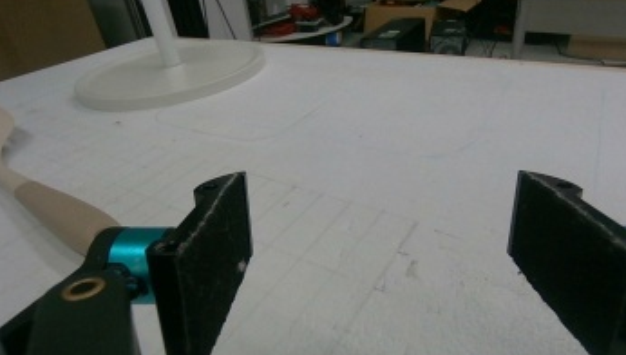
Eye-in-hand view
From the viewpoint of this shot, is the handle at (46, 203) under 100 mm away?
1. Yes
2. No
2. No
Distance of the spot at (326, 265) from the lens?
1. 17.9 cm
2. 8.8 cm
1. 17.9 cm
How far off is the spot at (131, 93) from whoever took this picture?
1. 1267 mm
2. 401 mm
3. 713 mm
2. 401 mm
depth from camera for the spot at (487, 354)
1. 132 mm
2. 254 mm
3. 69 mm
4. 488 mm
1. 132 mm
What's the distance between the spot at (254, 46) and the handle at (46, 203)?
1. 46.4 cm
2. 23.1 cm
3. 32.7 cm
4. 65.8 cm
3. 32.7 cm
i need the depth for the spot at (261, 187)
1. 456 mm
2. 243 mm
2. 243 mm
